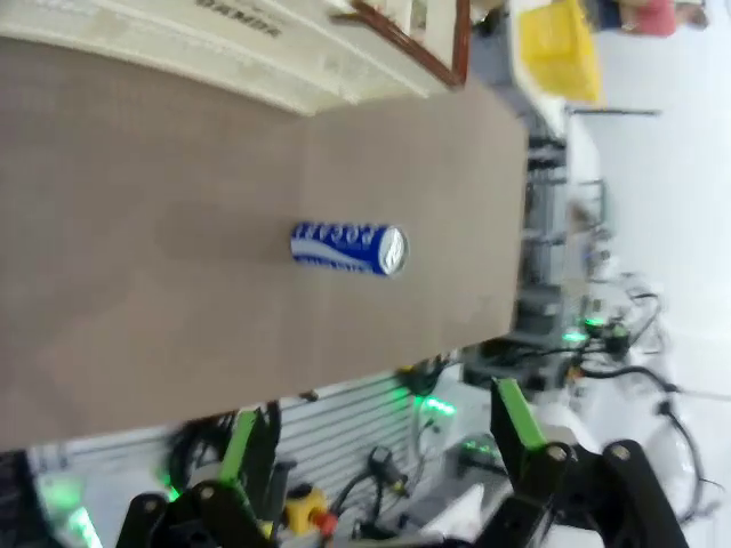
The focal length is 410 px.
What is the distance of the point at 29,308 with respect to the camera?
10.18 inches

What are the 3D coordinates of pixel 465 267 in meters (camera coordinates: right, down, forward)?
(0.200, -0.027, 0.832)

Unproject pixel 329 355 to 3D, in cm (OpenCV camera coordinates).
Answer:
(-5.1, 10.0, 54.9)

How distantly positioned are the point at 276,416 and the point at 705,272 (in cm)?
441.2

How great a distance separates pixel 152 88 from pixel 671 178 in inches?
182.87

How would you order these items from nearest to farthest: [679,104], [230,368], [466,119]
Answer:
[230,368] → [466,119] → [679,104]

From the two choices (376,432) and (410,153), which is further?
(376,432)

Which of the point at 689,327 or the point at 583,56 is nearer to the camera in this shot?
the point at 583,56

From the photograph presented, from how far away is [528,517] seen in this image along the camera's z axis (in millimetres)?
75

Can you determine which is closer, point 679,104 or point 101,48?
point 101,48

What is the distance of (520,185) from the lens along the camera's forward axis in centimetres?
105.2

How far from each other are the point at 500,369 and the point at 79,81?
2.985 m

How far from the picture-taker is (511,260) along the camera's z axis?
1.038 m

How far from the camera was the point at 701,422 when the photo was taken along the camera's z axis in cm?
316.2

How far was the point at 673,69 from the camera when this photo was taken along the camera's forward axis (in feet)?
10.545

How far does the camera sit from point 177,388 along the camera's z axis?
1.245 ft

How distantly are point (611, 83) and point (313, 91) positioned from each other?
15.684ft

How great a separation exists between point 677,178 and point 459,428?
13.367 feet

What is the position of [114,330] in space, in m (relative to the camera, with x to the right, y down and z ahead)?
(-0.227, 0.045, 0.324)

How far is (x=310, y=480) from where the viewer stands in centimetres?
74.5

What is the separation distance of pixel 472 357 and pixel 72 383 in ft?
9.877

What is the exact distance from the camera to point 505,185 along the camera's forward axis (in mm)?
966

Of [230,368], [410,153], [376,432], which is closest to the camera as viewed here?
[230,368]
